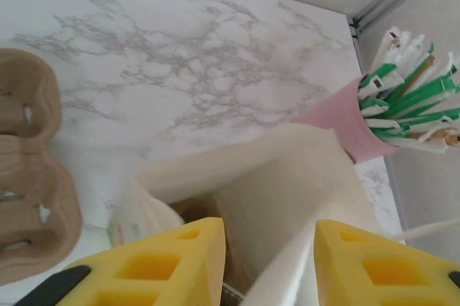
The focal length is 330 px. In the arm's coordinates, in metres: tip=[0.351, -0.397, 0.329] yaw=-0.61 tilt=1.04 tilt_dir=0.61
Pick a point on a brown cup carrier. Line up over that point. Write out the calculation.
Brown cup carrier: at (25, 176)
Spot straight below the gripper: (117, 265)
Error right in the image ≈ -0.098 m
Error up in the image ≈ 0.072 m
Image right, in the arm's axes = (cos(yaw), sin(yaw)) = (cos(-0.61), sin(-0.61)) = (0.820, -0.573)
Image up, in the arm's axes = (-sin(yaw), cos(yaw)) = (0.573, 0.820)
Move = error right × image right + error up × image up = -0.098 × (0.820, -0.573) + 0.072 × (0.573, 0.820) = (-0.039, 0.115) m
Goal = tip + move = (0.351, -0.397) + (-0.039, 0.115) = (0.312, -0.282) m
Length of the move = √((-0.039)² + 0.115²) = 0.121 m
Lined up already (within 0.02 m)? 0.121 ≥ 0.02, so no
